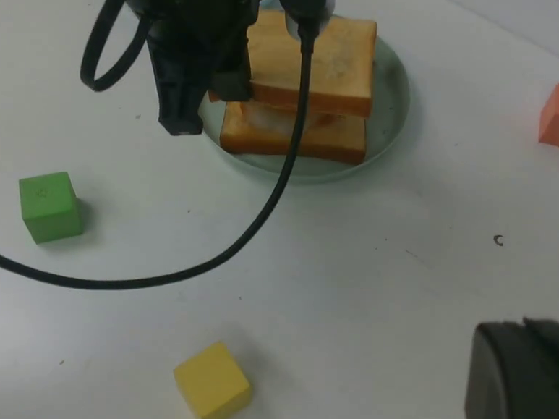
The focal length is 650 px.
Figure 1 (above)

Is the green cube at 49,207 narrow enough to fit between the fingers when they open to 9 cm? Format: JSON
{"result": true}
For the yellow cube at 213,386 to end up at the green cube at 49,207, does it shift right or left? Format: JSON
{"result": "left"}
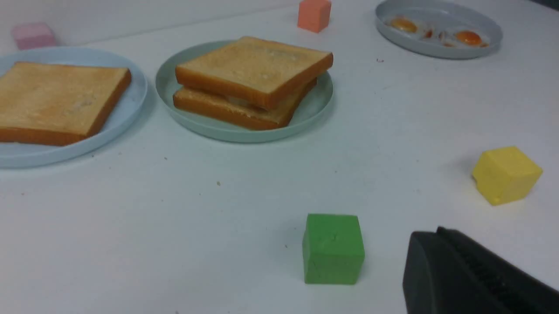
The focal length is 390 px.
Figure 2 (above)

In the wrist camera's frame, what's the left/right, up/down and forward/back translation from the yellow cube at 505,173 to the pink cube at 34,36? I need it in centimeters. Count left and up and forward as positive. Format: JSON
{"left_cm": 44.1, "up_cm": 14.2, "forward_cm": 10.1}
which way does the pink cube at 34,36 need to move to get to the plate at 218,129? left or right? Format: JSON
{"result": "right"}
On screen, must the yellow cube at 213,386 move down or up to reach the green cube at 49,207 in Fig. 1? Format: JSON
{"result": "up"}
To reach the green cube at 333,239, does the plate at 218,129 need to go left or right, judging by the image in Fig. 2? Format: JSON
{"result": "right"}
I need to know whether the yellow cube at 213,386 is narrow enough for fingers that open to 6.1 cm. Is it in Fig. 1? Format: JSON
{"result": true}
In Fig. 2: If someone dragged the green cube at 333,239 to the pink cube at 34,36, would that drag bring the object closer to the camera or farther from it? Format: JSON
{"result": "farther"}
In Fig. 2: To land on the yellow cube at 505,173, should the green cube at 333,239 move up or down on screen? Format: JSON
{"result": "up"}
